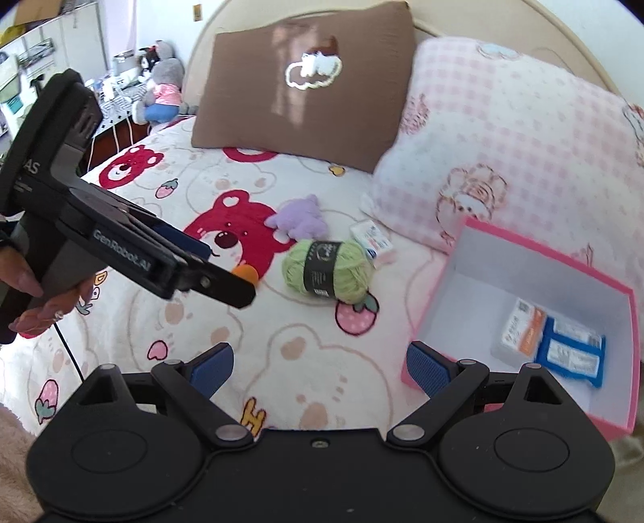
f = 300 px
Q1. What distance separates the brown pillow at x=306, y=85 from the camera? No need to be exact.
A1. 53cm

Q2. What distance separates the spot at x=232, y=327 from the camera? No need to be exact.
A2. 41cm

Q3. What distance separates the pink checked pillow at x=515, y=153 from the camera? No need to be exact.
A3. 35cm

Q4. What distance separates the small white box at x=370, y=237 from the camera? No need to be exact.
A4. 47cm

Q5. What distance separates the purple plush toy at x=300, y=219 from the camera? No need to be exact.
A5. 50cm

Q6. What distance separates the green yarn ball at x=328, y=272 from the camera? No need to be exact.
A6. 39cm

